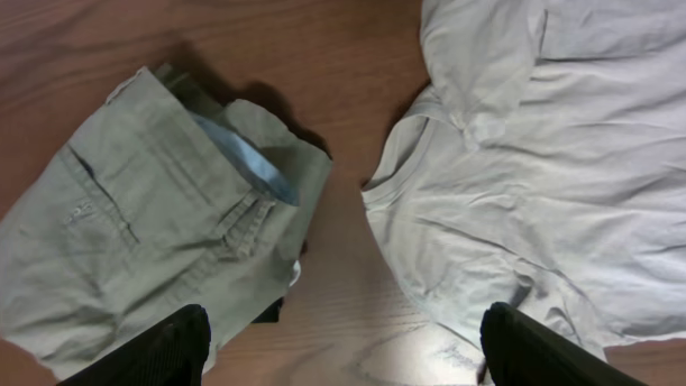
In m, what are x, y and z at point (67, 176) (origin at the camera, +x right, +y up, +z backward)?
(-0.255, 0.015, -0.337)

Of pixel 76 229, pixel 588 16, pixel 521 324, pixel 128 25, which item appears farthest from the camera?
pixel 128 25

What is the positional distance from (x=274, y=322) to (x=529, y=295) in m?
0.277

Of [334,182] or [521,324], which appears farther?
[334,182]

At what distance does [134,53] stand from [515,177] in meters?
0.460

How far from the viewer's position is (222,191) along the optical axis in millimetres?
321

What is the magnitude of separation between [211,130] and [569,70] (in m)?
0.360

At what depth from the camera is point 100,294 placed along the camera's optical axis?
317 millimetres

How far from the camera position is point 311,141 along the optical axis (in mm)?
409

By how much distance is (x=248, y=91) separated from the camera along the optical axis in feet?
1.368

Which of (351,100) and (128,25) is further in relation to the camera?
(128,25)

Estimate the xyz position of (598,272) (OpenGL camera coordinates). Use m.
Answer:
(0.265, -0.082, -0.371)

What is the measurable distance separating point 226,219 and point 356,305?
185mm

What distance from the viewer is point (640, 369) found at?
0.371 metres

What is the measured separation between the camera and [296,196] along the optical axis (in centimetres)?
32.4

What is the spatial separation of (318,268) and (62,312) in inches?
9.32

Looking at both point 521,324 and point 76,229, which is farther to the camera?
point 76,229

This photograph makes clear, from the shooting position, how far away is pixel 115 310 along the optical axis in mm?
315

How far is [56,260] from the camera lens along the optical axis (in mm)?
316

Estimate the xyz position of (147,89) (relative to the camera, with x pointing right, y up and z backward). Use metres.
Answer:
(-0.182, 0.097, -0.338)

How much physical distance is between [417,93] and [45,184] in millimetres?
371

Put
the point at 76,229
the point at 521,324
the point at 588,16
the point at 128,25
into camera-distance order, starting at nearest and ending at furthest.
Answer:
the point at 521,324
the point at 76,229
the point at 588,16
the point at 128,25

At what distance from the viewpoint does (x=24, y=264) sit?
31.4cm
